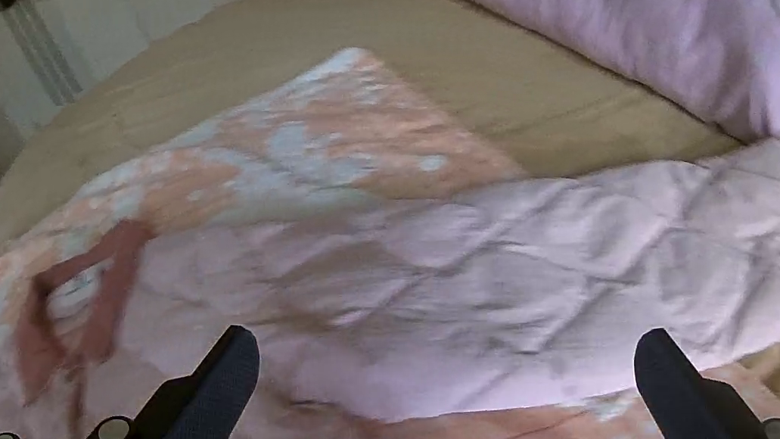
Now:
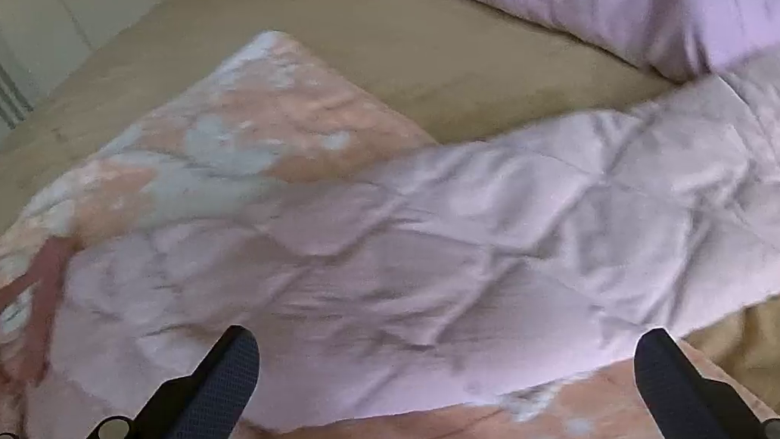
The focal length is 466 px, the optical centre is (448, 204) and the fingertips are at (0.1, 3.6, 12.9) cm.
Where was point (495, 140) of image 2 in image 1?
[586, 179]
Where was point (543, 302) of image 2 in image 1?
[630, 322]
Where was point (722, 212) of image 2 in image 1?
[776, 258]
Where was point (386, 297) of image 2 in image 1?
[495, 308]
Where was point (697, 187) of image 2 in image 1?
[756, 235]
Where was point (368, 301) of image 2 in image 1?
[479, 310]
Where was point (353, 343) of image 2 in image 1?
[468, 345]
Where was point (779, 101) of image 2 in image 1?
out of view
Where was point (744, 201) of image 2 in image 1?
out of view
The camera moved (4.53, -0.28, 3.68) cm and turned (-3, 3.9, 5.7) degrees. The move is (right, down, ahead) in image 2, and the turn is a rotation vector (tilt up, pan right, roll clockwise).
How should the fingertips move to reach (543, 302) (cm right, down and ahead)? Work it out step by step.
In image 1: (630, 322)
Lens distortion: too large to triangulate
Depth by eye: about 21.2 cm
Right of the camera: about 4.5 cm
Down from the camera: about 4.6 cm
From the fingertips = (right, down, depth) - fingertips = (4.5, 4.6, 21.2) - (0.1, 3.6, 12.9) = (4.4, 1.0, 8.3) cm
Between the fingers? no
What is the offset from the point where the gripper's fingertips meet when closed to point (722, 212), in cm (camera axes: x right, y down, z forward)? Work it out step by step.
In image 1: (776, 258)
Lens distortion: too large to triangulate
Depth by eye: about 21.4 cm
Right of the camera: about 14.4 cm
Down from the camera: about 0.4 cm
From the fingertips = (right, down, depth) - fingertips = (14.4, 0.4, 21.4) - (0.1, 3.6, 12.9) = (14.3, -3.2, 8.5) cm
Between the fingers? no
